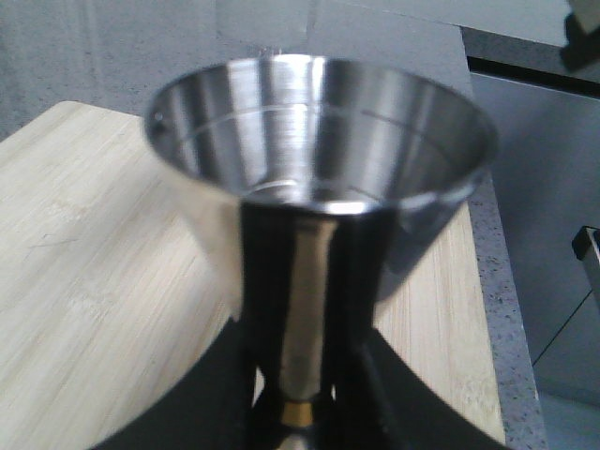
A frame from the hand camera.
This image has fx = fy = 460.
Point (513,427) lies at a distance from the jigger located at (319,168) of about 16.9 cm.
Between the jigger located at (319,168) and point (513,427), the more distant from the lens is point (513,427).
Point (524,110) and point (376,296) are 77.2 cm apart.
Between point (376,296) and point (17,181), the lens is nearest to point (376,296).
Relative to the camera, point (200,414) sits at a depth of 6.7 cm.
